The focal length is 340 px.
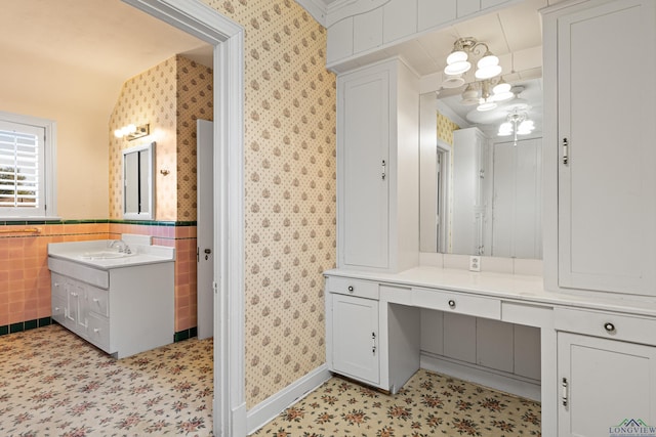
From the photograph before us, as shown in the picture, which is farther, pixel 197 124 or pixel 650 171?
pixel 197 124

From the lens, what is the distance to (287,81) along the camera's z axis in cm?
221

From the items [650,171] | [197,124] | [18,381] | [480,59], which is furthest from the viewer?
[197,124]

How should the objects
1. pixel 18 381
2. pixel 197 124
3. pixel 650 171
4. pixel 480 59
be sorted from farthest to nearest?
1. pixel 197 124
2. pixel 18 381
3. pixel 480 59
4. pixel 650 171

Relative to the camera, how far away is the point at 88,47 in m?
3.17

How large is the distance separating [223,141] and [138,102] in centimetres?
260

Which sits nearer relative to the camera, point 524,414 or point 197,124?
point 524,414

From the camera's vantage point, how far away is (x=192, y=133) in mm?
3416

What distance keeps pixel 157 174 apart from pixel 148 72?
44.5 inches

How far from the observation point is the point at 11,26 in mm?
2801

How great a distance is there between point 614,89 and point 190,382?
10.3 ft

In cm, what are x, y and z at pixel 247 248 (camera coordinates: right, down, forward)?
(-46, 17, 195)

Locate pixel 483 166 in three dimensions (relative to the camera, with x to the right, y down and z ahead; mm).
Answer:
(1114, -375, 2441)

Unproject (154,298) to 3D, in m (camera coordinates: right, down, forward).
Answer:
(-1.63, 0.75, 3.19)

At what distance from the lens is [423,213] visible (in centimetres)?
264

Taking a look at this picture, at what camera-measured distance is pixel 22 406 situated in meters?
2.21

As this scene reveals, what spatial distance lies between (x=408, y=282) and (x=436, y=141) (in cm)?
117

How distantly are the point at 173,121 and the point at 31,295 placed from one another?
251 cm

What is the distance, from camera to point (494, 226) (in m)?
2.37

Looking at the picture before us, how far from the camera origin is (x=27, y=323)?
3658 millimetres

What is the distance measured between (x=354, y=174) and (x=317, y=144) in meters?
0.35

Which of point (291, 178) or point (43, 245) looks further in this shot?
point (43, 245)

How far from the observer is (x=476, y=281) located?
2066 mm
